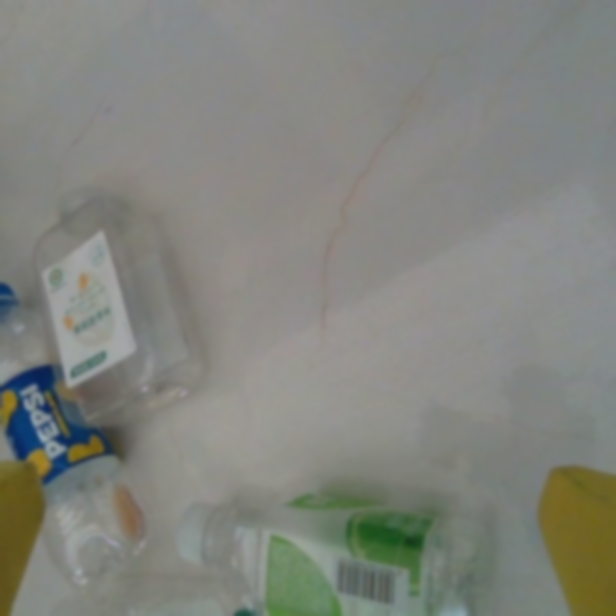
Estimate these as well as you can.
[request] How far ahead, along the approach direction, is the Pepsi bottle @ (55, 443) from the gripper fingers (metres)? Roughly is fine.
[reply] 0.17 meters
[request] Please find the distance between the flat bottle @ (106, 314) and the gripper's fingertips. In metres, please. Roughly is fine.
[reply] 0.25 meters
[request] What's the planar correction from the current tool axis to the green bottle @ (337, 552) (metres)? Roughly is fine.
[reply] Right: 0.02 meters and down: 0.13 meters
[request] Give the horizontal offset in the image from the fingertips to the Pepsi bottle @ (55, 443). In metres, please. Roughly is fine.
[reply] Left: 0.15 meters
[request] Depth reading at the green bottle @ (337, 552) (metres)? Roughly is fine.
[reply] 0.23 meters
